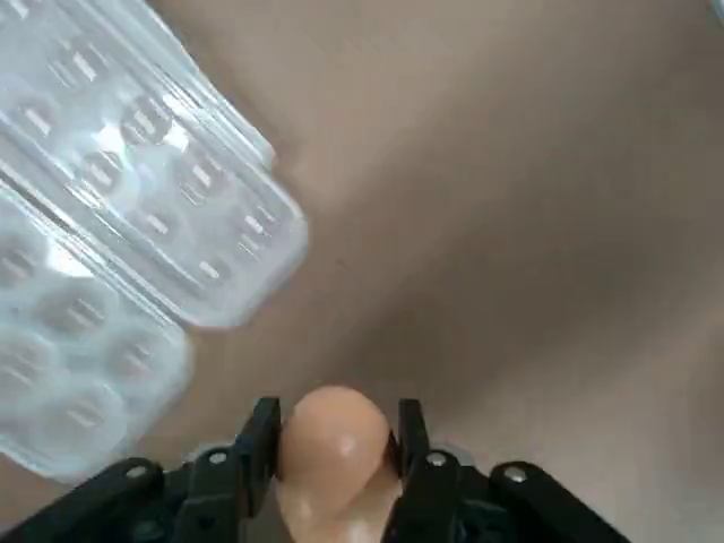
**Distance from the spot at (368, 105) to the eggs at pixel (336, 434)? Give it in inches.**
approx 9 in

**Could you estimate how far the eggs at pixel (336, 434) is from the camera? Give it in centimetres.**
That's 13 cm.

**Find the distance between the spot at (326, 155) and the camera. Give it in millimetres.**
Depth: 297 mm.

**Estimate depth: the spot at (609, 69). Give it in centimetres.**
Around 30 cm.

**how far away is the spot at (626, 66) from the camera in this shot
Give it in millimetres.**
Its depth is about 304 mm.

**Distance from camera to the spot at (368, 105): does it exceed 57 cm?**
No

